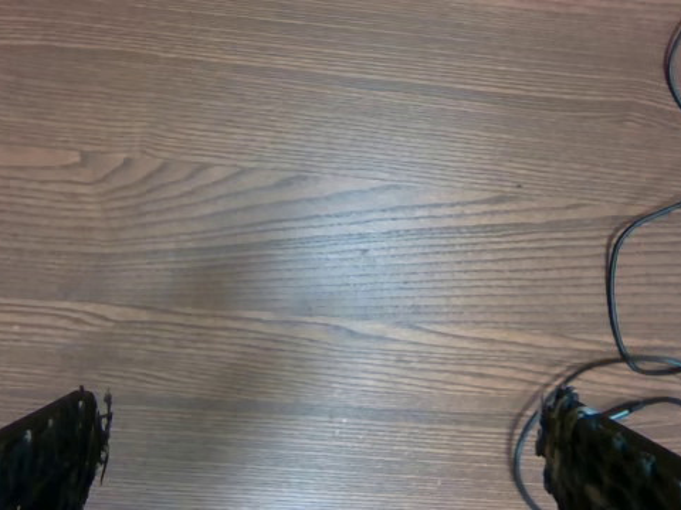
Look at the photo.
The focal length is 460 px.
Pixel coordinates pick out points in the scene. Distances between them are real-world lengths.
So how far is the spot at (603, 240) from the spot at (288, 132)? Around 300 mm
i need the depth for the spot at (392, 132) Around 406 mm
From the camera, how far is the spot at (399, 285)? Around 397 mm
If you measured straight from the spot at (578, 233) to the spot at (90, 244) with a ruler, what would you get? Around 422 mm
How far is it from the spot at (399, 285) over to the spot at (129, 95)? Around 277 mm
From the camera, how far is the spot at (288, 132)? Around 394 mm
